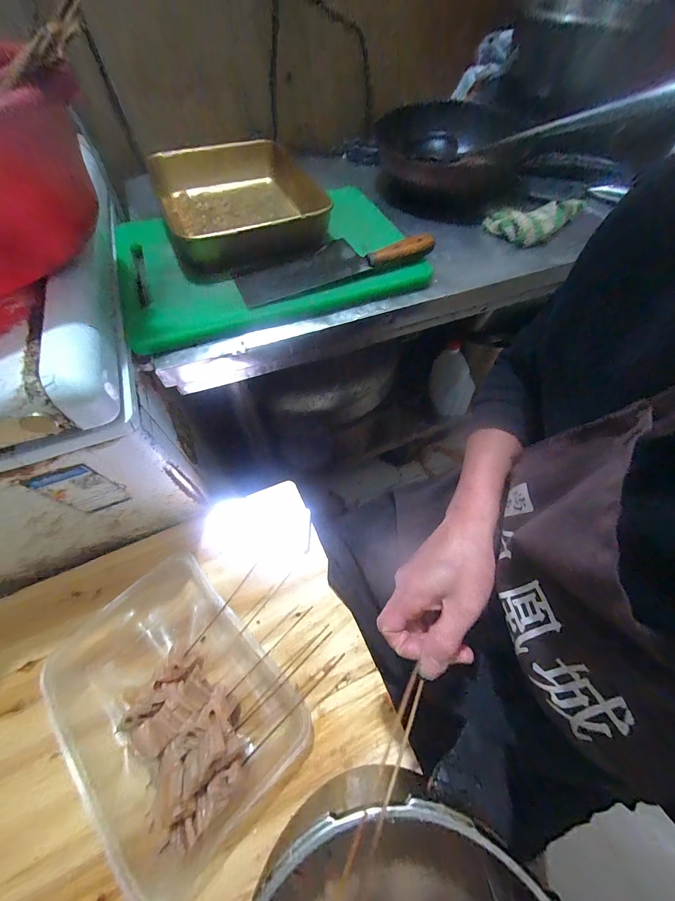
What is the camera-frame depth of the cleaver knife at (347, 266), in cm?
47.2
